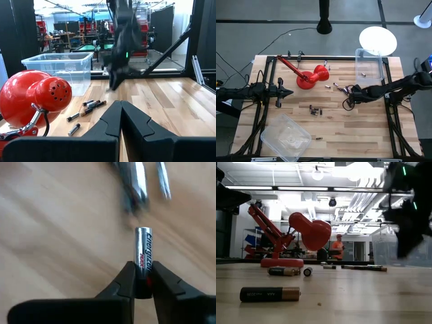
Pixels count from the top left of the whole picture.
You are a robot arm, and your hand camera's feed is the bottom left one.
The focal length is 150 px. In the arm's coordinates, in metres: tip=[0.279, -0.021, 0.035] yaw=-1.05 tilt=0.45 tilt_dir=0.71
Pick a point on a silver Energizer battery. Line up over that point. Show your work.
Silver Energizer battery: pixel (143, 250)
Going straight down, the gripper lands at: (143, 268)
Error right in the picture ≈ -0.001 m
Error up in the picture ≈ 0.013 m
Picture right, in the arm's axes = (cos(yaw), sin(yaw)) = (cos(-1.05), sin(-1.05)) = (0.498, -0.867)
Picture up, in the arm's axes = (-sin(yaw), cos(yaw)) = (0.867, 0.498)
Move = error right * picture right + error up * picture up = -0.001 * (0.498, -0.867) + 0.013 * (0.867, 0.498) = (0.011, 0.007) m
Goal = tip + move = (0.279, -0.021) + (0.011, 0.007) = (0.290, -0.014) m
Length of the move = sqrt(0.011^2 + 0.007^2) = 0.013 m
Already lined up (within 0.02 m)? 0.013 < 0.02, so yes
